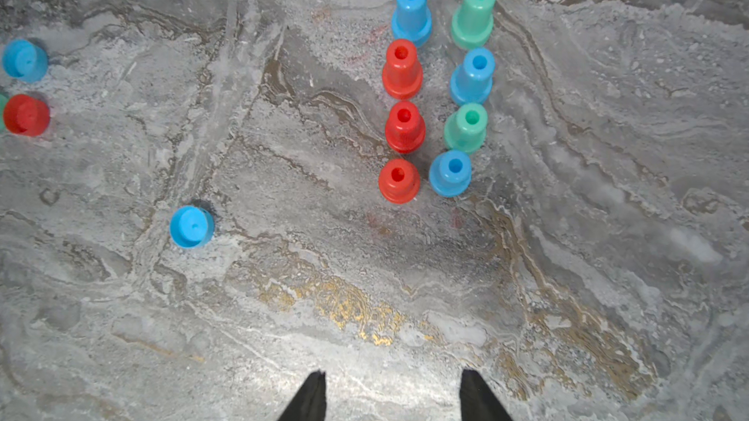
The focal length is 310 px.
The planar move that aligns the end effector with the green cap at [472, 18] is 4 centimeters right and 10 centimeters up.
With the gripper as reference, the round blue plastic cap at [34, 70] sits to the left.
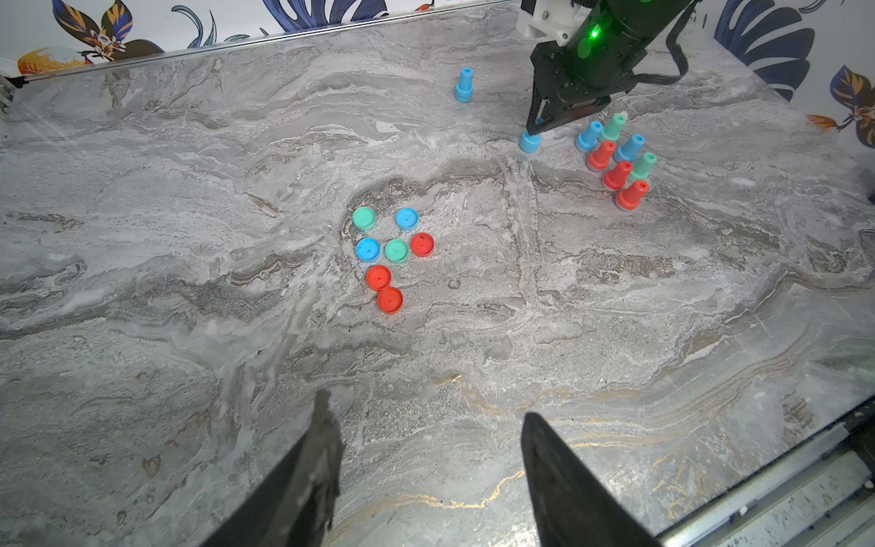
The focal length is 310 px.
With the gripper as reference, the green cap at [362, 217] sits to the left.
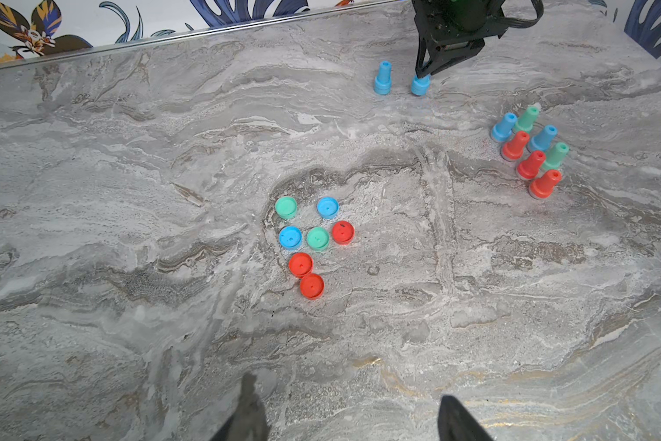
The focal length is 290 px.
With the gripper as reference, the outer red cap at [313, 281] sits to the left.
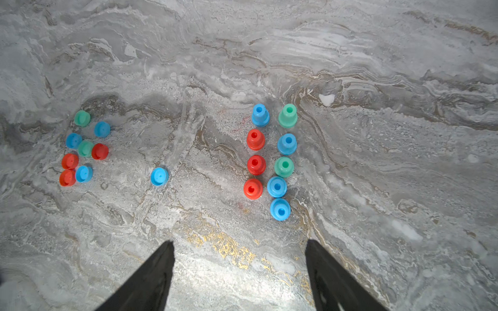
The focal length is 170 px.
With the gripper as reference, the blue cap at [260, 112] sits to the right.
